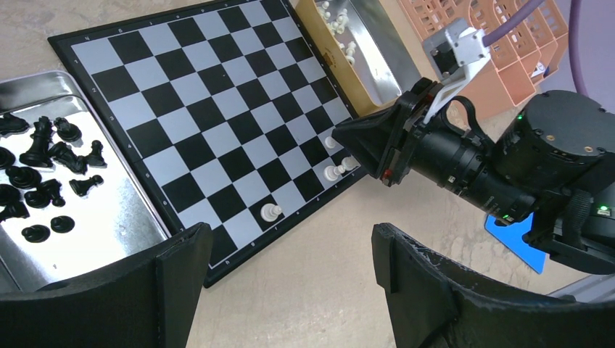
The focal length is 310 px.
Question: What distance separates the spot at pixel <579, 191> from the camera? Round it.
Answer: 23 cm

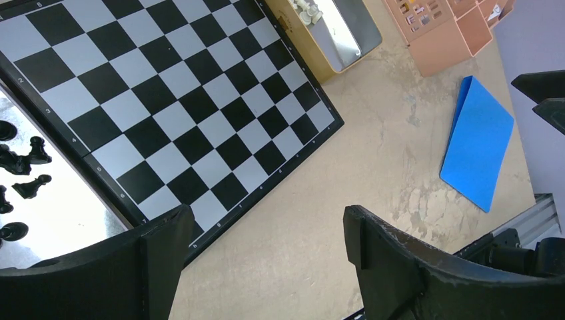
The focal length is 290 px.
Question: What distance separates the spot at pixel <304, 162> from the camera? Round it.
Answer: 38 cm

